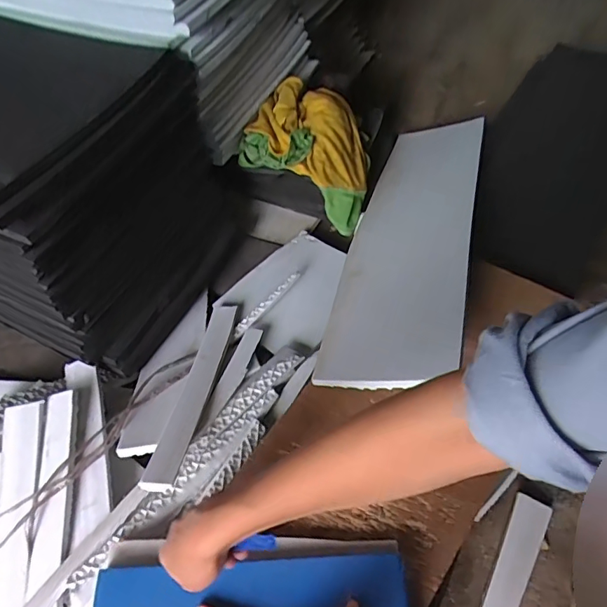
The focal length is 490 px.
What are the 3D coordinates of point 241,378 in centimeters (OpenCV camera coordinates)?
(-7.8, 9.3, 61.7)

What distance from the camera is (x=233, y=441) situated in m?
0.569

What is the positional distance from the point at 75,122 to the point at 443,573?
59.6 cm

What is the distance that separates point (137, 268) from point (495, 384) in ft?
1.720

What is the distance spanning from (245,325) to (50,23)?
1.517 ft

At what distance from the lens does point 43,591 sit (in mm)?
482

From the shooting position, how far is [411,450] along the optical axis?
298 millimetres

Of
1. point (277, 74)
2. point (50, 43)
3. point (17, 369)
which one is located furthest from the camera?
point (277, 74)

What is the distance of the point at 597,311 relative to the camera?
25.0cm

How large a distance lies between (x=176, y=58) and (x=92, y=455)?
492 mm

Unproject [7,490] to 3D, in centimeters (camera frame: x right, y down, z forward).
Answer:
(-33.2, 21.0, 55.3)

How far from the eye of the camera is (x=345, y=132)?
0.783 metres

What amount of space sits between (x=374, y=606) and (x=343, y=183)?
560mm

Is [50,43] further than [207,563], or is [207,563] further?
[50,43]

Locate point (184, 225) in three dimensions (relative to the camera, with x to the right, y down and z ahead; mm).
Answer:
(-174, -114, 721)

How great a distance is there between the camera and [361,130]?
82.8 centimetres

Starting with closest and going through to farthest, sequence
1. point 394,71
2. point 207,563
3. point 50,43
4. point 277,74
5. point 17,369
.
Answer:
point 207,563, point 50,43, point 17,369, point 277,74, point 394,71

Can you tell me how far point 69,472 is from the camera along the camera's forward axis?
555mm

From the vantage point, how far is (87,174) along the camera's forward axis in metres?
0.564

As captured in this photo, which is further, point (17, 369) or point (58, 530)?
point (17, 369)

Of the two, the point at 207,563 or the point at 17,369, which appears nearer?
the point at 207,563

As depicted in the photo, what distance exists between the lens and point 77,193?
547 millimetres

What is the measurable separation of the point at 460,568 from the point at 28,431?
513mm
